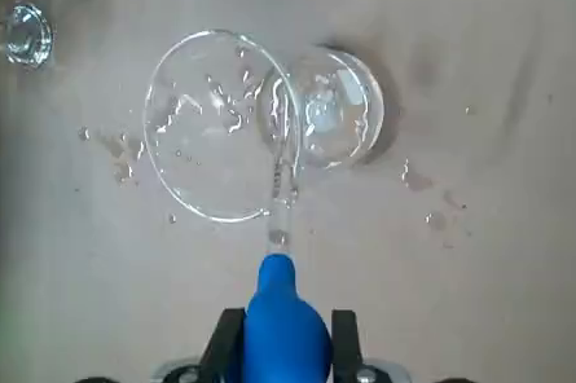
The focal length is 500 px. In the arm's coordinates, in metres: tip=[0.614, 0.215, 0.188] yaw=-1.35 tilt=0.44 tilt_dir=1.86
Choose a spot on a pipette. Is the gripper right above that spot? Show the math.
Pipette: pixel (285, 346)
Where the gripper would land: (429, 205)
Offset right in the image ≈ 0.010 m (as if seen from straight overhead; perspective puts the point's pixel left of the landing spot)
Offset up in the image ≈ 0.008 m (as if seen from straight overhead; perspective puts the point's pixel below the landing spot)
Image right, in the arm's axes = (cos(yaw), sin(yaw)) = (cos(-1.35), sin(-1.35)) = (0.219, -0.976)
Image up, in the arm's axes = (-sin(yaw), cos(yaw)) = (0.976, 0.219)
Move = offset right * image right + offset up * image up = 0.010 * (0.219, -0.976) + 0.008 * (0.976, 0.219) = (0.010, -0.008) m
Target = tip + move = (0.614, 0.215) + (0.010, -0.008) = (0.624, 0.207) m
Length of the move = sqrt(0.010^2 + (-0.008)^2) = 0.013 m
Lined up (within 0.02 m)? 0.013 < 0.02, so yes
